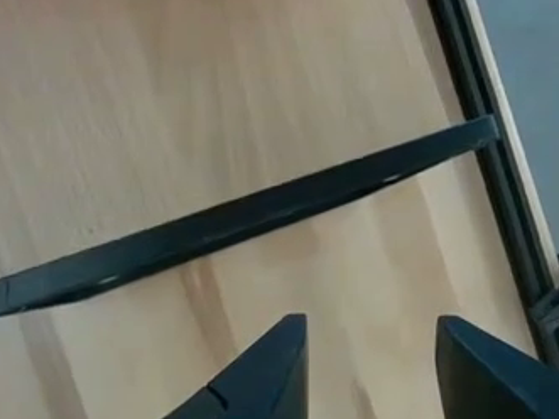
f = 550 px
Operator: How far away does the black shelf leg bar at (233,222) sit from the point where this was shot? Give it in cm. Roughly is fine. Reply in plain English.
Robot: 20 cm from the camera.
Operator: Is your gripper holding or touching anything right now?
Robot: No, your gripper's jaws are open with nothing between them.
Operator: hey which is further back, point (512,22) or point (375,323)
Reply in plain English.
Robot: Point (512,22) is farther.
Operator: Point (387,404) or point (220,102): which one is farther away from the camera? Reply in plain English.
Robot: It's point (387,404).
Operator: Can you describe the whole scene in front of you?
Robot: A long dark bar lies diagonally across a pale wooden surface with visible grain. Along the right side runs a dark, grooved strip beside a light edge, with a grey-blue area beyond it. Two dark gripper fingers poke in from the bottom.
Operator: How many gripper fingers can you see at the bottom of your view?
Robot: Two fingers
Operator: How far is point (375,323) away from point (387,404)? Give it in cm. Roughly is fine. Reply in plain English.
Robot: It's about 6 cm.
